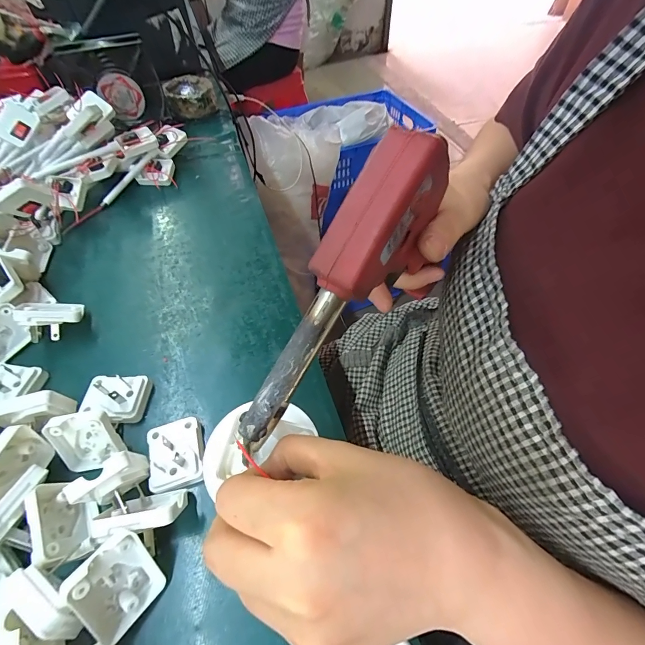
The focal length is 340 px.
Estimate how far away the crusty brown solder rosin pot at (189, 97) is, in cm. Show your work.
Edges: (164, 97), (216, 97)
Actual size ~ 9.0 cm
Size in pixels = 216 - 164 = 52 px
Depth = focal length * actual size / size in pixels = 340 * 9.0 / 52 = 58.8 cm
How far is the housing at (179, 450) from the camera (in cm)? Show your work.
Edges: (176, 420), (176, 490)
Actual size ~ 5.2 cm
Size in pixels = 490 - 420 = 70 px
Depth = focal length * actual size / size in pixels = 340 * 5.2 / 70 = 25.3 cm
